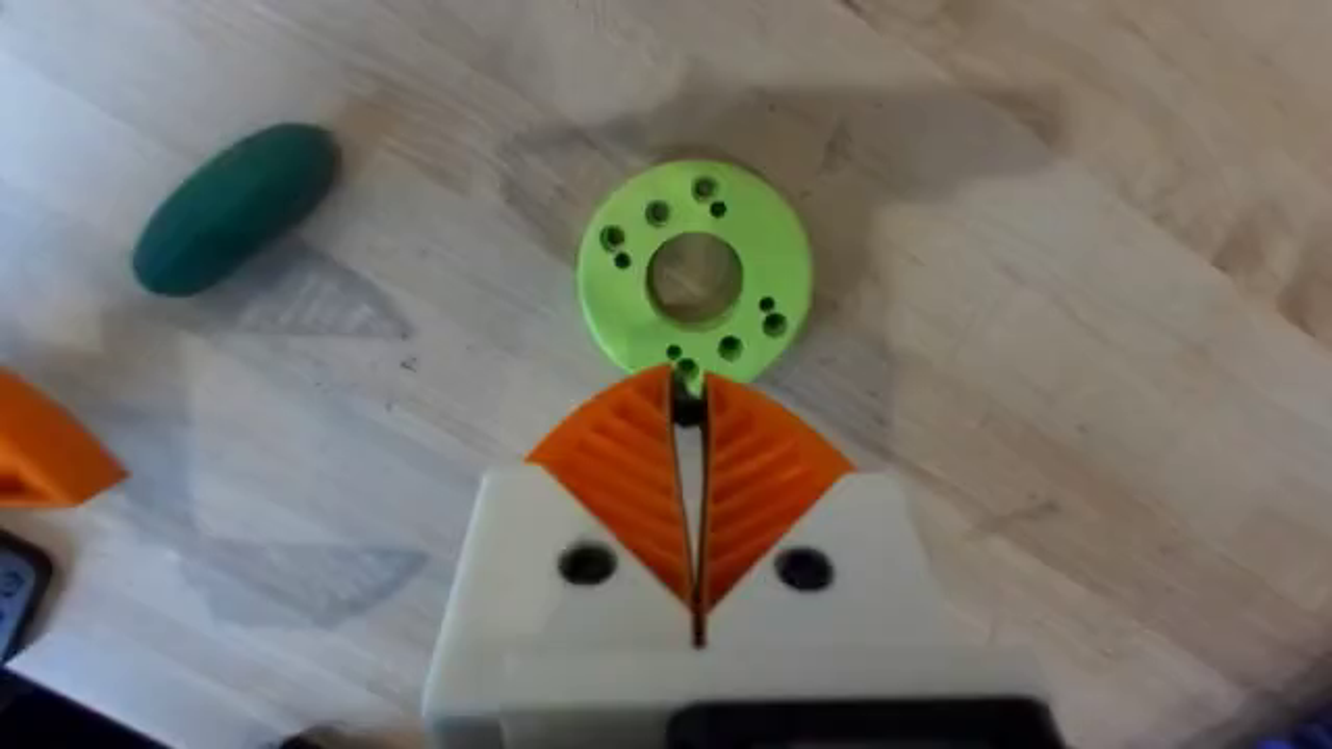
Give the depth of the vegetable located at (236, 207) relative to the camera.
26.7 centimetres
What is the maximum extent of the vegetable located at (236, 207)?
8.8 centimetres
